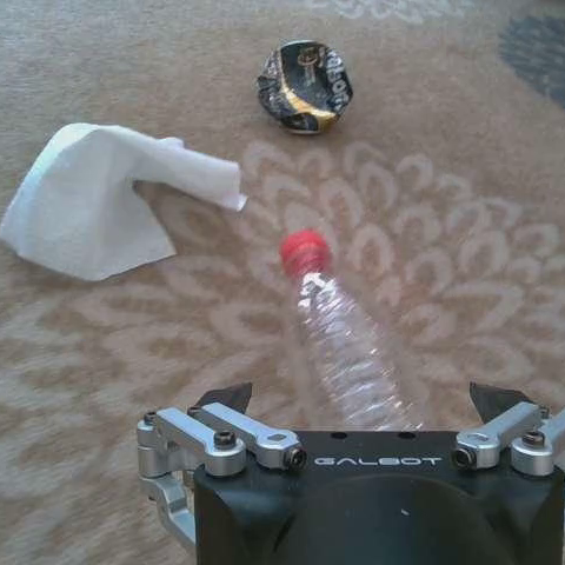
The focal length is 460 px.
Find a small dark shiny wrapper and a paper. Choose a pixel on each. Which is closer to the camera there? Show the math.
Small dark shiny wrapper: at (304, 82), depth ≈ 45.3 cm
Paper: at (77, 220), depth ≈ 29.3 cm
Depths: 29.3 < 45.3
Closer to the camera: paper
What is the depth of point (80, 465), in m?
0.229
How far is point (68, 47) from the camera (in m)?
0.484
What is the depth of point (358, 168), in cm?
42.8
